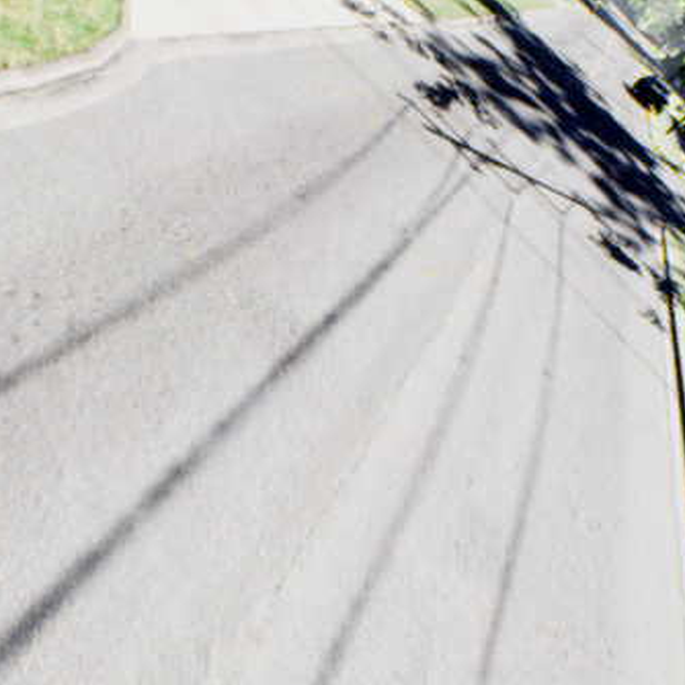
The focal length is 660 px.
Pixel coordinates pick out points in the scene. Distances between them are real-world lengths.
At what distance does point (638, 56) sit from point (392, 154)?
8066cm

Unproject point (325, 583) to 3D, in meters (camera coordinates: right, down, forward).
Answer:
(-0.12, 1.64, 4.75)

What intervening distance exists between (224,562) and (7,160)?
3.52 metres

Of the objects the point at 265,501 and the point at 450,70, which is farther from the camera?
the point at 450,70

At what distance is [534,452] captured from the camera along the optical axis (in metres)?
7.53

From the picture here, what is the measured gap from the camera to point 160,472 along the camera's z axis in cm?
442

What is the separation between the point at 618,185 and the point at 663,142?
56.7ft

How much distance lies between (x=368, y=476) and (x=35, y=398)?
8.84 feet

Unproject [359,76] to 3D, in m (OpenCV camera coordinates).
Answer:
(0.31, -4.75, 11.22)

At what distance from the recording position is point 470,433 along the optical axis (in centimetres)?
694

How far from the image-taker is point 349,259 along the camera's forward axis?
7.42 metres

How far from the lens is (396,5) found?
16016 millimetres

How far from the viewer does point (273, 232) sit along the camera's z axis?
6807 millimetres

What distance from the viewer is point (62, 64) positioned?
604cm

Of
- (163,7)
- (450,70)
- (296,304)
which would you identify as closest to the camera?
(296,304)

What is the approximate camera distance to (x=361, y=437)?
5847 millimetres

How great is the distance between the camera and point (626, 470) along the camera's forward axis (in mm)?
8708

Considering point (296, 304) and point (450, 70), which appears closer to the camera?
point (296, 304)

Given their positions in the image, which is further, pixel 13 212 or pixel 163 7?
pixel 163 7

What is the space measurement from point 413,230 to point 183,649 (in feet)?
20.5

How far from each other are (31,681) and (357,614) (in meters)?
2.17

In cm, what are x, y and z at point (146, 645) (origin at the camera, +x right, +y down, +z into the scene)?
(-108, 163, 379)

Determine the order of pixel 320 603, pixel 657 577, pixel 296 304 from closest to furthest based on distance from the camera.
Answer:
pixel 320 603, pixel 296 304, pixel 657 577
